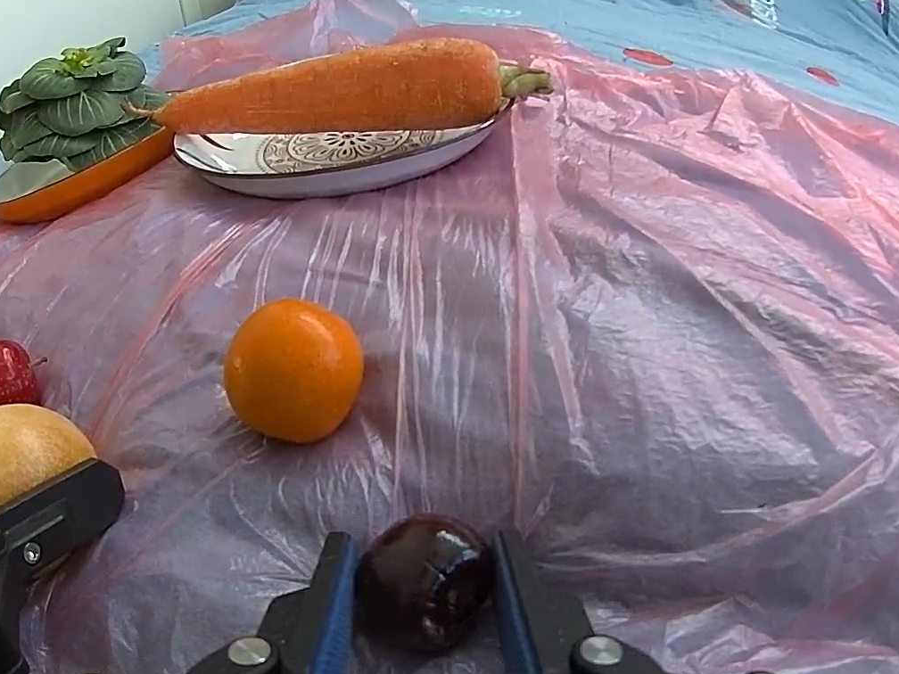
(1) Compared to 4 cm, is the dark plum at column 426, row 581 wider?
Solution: No
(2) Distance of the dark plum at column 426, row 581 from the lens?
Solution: Approx. 10.5 cm
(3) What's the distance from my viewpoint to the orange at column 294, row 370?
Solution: Approx. 13.1 cm
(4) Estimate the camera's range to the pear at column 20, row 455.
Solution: Approx. 11.3 cm
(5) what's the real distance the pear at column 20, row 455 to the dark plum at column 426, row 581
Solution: Approx. 10.6 cm
